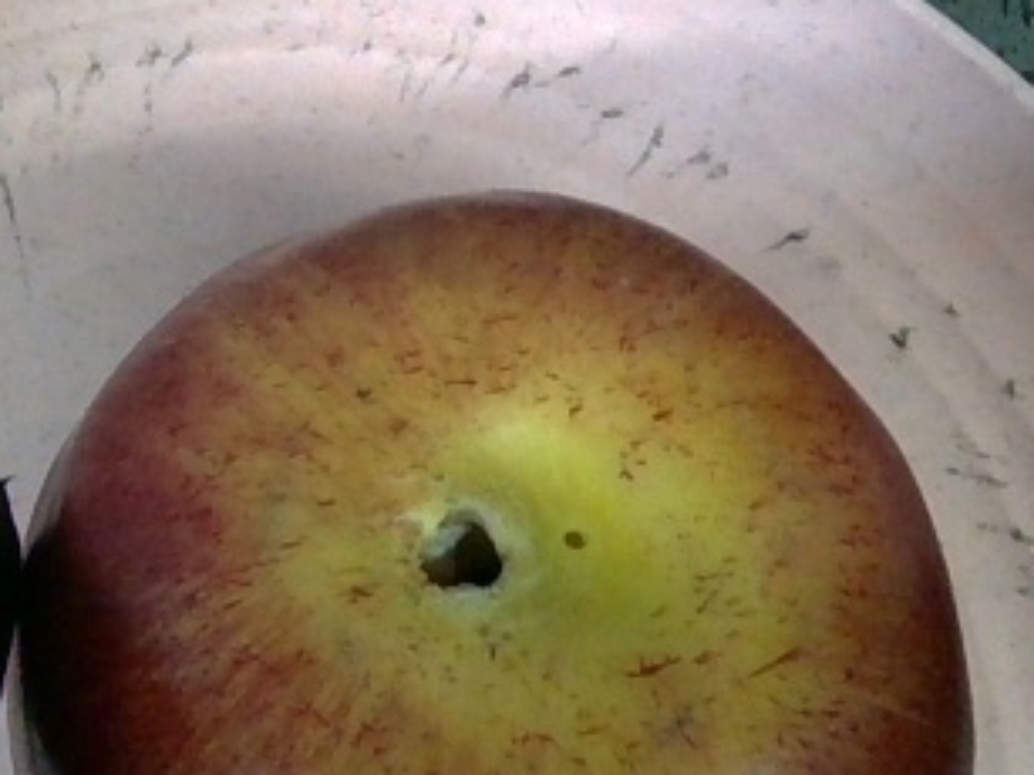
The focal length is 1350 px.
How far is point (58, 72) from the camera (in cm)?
17.4
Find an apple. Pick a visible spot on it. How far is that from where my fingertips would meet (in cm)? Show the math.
Where the fingertips would meet: pixel (540, 535), depth ≈ 10.2 cm
Apple: pixel (486, 672), depth ≈ 8.3 cm
Ahead = object depth − fingertip depth = 8.3 − 10.2 = -1.9 cm
Right of the fingertips ≈ -0.5 cm
Down from the fingertips ≈ 0.5 cm
Straight-line distance = √(ahead² + right² + down²) = √((-1.9)² + (-0.5)² + 0.5²) = 2.0 cm
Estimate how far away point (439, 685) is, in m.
0.082
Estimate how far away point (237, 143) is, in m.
0.175
